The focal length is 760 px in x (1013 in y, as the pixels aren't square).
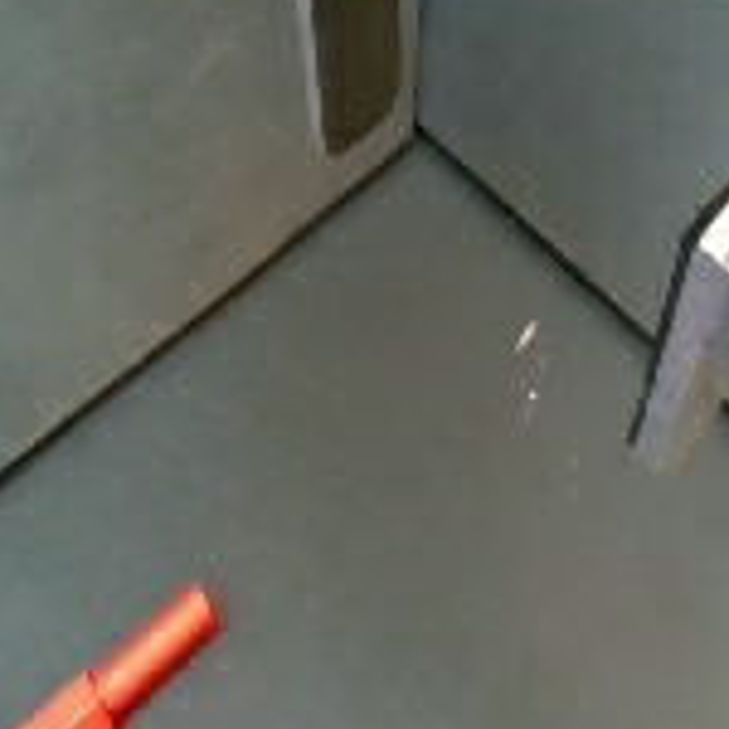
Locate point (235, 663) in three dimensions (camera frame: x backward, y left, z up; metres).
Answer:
(-0.303, 0.050, -0.089)

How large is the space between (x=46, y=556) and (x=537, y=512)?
210 millimetres

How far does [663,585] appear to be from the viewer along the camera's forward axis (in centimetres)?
30.2

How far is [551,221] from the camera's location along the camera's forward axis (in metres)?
0.393

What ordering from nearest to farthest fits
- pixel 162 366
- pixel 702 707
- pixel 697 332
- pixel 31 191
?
pixel 697 332, pixel 702 707, pixel 31 191, pixel 162 366

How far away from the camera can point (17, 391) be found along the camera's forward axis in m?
0.351

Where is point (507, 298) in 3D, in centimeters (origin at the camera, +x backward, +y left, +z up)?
(-38.5, -7.4, 2.5)

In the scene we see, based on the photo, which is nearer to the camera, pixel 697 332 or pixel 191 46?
pixel 697 332

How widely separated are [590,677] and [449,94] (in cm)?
25.5

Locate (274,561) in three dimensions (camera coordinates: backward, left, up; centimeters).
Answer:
(-32.4, 3.7, -6.2)

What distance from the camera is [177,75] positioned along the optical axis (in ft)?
1.240

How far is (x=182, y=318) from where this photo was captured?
383 millimetres

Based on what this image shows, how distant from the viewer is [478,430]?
1.139ft

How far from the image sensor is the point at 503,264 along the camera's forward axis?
0.396m

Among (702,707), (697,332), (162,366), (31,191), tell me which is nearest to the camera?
(697,332)

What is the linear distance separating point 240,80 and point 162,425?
0.135 meters

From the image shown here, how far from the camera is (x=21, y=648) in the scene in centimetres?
31.5

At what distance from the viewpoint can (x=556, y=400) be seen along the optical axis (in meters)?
0.351

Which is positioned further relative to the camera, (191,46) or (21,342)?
(191,46)

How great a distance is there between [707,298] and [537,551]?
0.219 m

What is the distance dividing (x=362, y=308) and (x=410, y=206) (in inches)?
2.40

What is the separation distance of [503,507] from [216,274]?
168 mm

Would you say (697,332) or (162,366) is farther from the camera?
(162,366)
